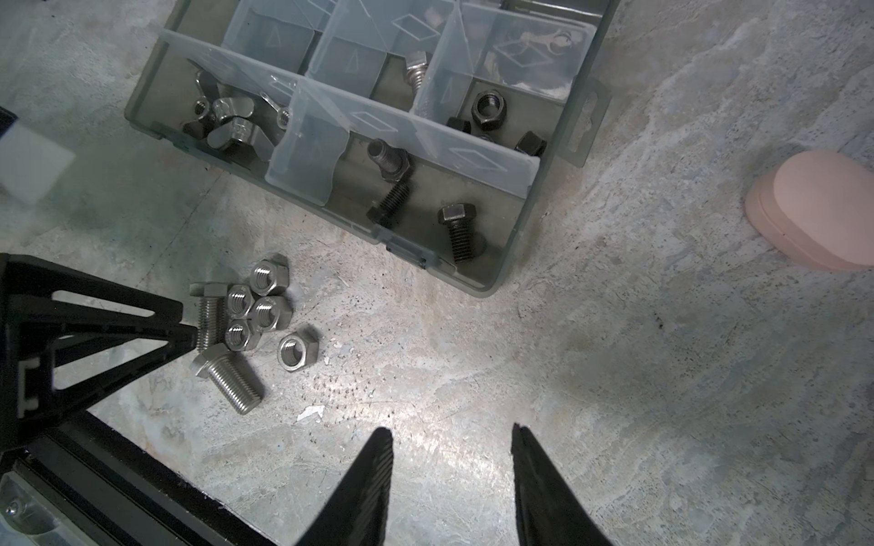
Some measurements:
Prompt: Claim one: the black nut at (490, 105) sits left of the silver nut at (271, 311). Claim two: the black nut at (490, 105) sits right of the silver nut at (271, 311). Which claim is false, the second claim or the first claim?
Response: the first claim

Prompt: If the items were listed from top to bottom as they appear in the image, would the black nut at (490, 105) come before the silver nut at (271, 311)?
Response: yes

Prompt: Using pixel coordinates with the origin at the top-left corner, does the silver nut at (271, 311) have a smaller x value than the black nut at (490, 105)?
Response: yes

